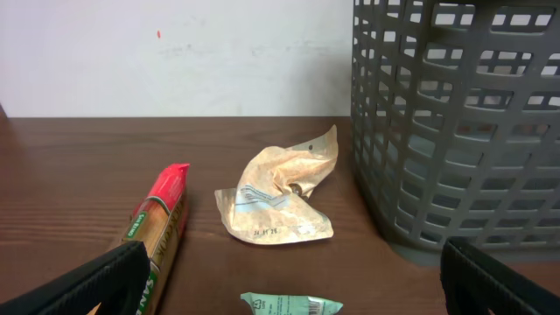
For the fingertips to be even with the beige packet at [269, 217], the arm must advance 17.2 cm.
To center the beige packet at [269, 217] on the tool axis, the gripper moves 1.3 cm left and 11.7 cm down.
